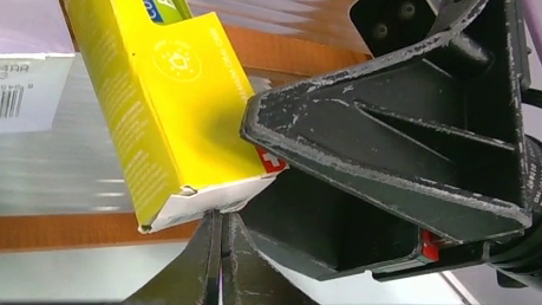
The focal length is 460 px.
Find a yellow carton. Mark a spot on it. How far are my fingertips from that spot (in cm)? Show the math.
Where the fingertips would meet: at (220, 224), depth ≈ 14.9 cm
Yellow carton: at (170, 82), depth ≈ 13.6 cm
Ahead = object depth − fingertip depth = 13.6 − 14.9 = -1.3 cm
Right of the fingertips ≈ -1.4 cm
Down from the fingertips ≈ -4.3 cm
Straight-line distance = √(ahead² + right² + down²) = √((-1.3)² + (-1.4)² + (-4.3)²) = 4.7 cm
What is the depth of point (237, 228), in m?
0.13
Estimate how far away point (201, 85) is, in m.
0.14
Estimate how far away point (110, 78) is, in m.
0.14
